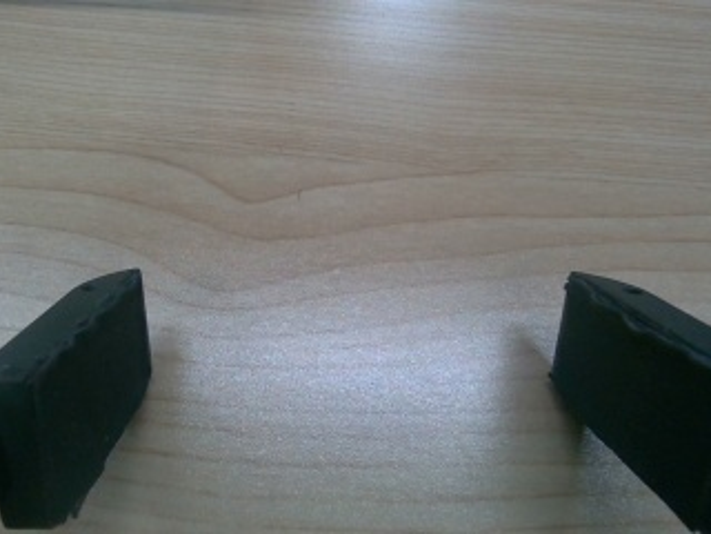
The range from the camera to the spot at pixel 256,399 is 100 mm.
Going straight from the spot at pixel 412,386 to the spot at pixel 323,503 covers 30 mm.
Straight-line distance, the spot at pixel 454,510 to the spot at pixel 674,167: 108 mm.
Looking at the spot at pixel 323,503 and the spot at pixel 674,167, the one further back is the spot at pixel 674,167.
